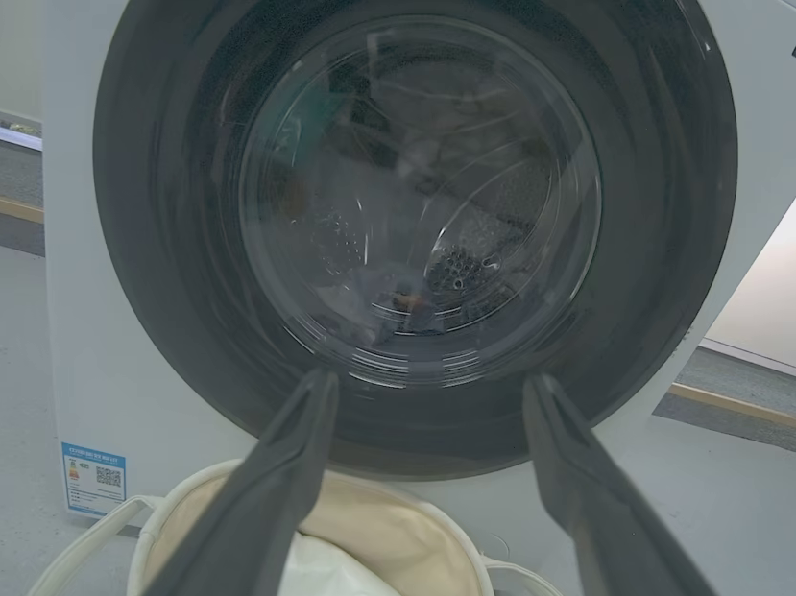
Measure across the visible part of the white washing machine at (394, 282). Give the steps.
Physical size ≈ 62.4 cm
Endpoints: (48, 282), (738, 282)
Size in pixels = 738 - 48 = 690 px
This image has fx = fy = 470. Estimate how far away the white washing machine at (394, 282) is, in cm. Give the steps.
Distance from the camera = focal length × physical size / size in pixels = 470 × 62.4 / 690 = 42.5 cm
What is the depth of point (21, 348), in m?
0.828
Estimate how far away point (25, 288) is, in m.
0.977
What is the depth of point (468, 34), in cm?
34.2
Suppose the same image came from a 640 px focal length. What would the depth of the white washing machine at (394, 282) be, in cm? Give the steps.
Distance from the camera = focal length × physical size / size in pixels = 640 × 62.4 / 690 = 57.9 cm
